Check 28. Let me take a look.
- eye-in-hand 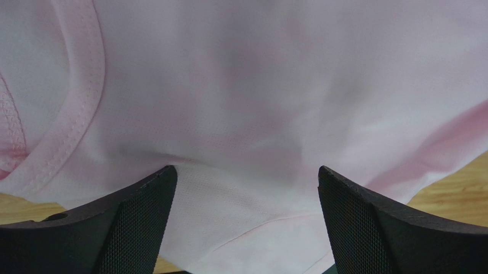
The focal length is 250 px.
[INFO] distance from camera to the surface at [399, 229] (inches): 2.7
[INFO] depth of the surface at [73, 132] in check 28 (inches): 5.0
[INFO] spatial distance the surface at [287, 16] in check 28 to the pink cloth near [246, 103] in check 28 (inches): 1.9
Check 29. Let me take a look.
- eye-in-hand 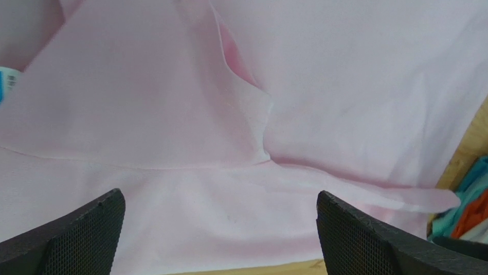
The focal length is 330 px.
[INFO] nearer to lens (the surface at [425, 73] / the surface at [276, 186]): surface at [276, 186]
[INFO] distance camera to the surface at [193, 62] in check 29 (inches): 8.2
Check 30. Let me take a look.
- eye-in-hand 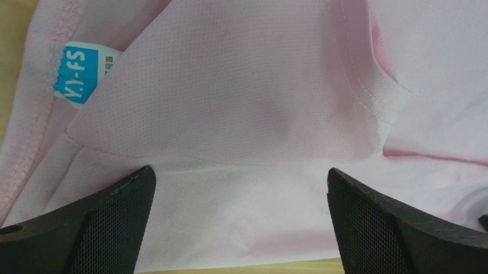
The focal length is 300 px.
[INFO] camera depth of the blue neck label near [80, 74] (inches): 4.5
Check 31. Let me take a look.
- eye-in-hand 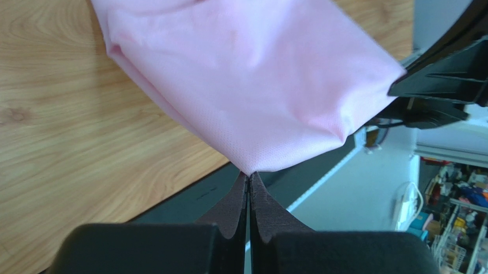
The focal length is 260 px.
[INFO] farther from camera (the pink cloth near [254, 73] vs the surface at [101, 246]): pink cloth near [254, 73]
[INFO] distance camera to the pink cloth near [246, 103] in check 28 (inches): 5.6
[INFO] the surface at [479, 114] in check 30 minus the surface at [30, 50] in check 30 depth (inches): 5.7
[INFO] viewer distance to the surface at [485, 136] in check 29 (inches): 21.8
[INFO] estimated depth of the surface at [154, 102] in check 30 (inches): 5.0
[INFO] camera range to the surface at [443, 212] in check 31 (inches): 159.9
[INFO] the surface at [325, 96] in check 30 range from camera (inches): 6.6
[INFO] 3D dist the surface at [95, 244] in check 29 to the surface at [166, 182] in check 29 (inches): 4.8
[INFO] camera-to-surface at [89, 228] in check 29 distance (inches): 4.1
